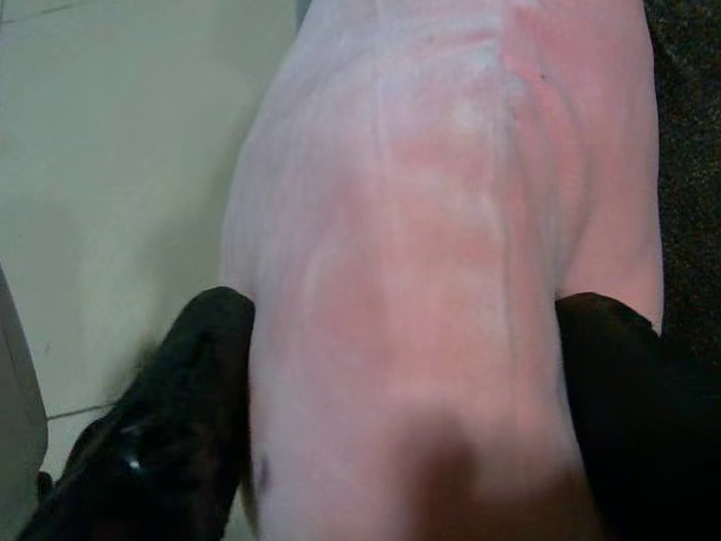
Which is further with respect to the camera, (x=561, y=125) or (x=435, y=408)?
(x=561, y=125)

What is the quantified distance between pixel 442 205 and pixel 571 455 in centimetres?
3.8

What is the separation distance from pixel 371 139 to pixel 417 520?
0.05 m

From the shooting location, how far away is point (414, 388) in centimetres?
6.1

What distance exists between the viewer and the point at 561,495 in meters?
0.06

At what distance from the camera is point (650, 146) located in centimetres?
11.0

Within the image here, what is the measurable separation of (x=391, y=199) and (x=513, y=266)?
19 millimetres

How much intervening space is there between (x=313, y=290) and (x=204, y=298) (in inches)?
0.77

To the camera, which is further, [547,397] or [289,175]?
[289,175]

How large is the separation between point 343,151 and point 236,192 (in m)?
0.05

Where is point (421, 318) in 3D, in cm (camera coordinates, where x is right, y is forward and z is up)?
(0.8, 6.2, -0.6)

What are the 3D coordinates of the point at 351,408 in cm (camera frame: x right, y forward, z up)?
(-0.1, 6.3, -1.8)

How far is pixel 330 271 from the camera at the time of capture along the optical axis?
0.228ft

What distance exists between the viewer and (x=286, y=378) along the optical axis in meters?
0.07

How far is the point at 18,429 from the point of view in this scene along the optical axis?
0.30m

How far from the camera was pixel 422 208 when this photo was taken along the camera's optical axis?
66mm

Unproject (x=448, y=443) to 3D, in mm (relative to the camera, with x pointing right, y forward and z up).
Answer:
(11, 60, -22)

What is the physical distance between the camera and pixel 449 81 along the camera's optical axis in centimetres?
7.5

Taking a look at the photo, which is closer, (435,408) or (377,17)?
(435,408)

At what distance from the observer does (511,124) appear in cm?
7.2
